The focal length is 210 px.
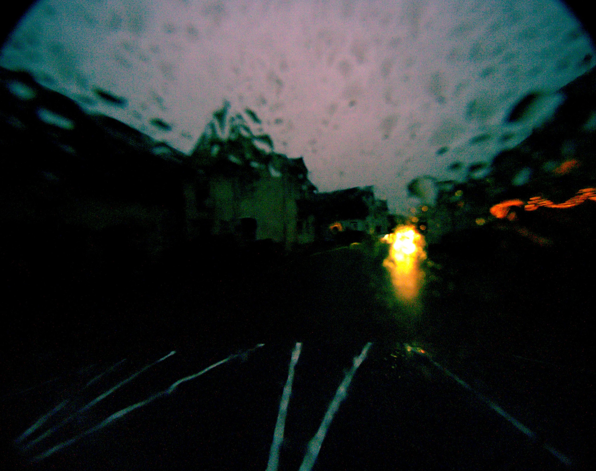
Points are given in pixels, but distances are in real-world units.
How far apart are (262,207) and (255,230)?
181cm

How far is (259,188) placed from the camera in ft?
48.8

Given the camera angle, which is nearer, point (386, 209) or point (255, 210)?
point (255, 210)

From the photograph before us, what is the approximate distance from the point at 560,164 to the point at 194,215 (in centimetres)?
2077

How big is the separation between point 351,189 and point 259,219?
31.4 m

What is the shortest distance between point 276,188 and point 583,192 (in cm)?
1310

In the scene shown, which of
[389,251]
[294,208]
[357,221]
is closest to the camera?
[294,208]

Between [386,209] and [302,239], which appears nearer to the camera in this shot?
[302,239]

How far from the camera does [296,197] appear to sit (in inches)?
717

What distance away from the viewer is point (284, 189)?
14.9 m

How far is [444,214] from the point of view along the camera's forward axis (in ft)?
53.9

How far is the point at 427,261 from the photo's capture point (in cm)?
1257

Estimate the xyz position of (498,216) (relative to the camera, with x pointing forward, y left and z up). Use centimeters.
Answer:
(805, -767, 83)

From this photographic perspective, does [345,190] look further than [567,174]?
Yes

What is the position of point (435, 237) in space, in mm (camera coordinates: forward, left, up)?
(16831, -10969, 32)

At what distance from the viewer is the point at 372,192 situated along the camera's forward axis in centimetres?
3926

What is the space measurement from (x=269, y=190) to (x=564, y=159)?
15.9 meters

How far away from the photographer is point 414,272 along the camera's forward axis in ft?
30.4

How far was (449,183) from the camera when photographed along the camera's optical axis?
18.0m

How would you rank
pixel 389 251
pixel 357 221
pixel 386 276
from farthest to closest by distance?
pixel 357 221
pixel 389 251
pixel 386 276

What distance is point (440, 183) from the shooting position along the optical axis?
18.4 meters

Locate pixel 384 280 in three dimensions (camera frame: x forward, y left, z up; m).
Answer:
(7.89, -3.20, -1.60)

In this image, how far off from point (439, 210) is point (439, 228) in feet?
4.58
